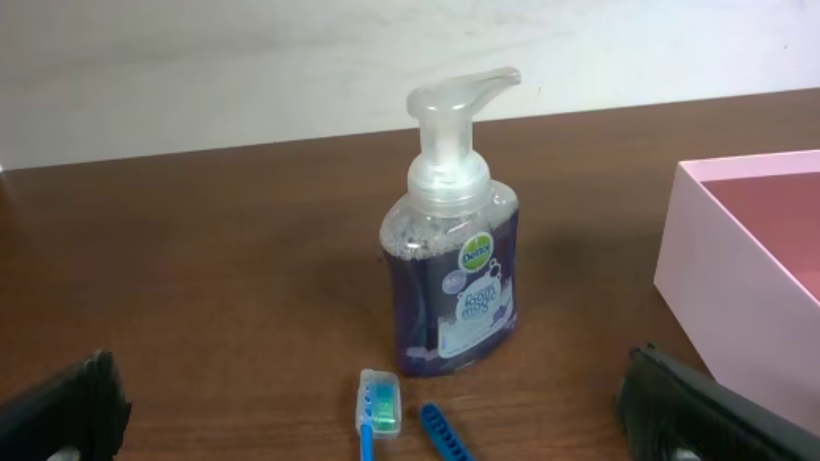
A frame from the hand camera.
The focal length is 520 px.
Determine how far the end effector tips are from the purple soap pump bottle @ (449, 224). I need it in centimetres.
=> 16.6 centimeters
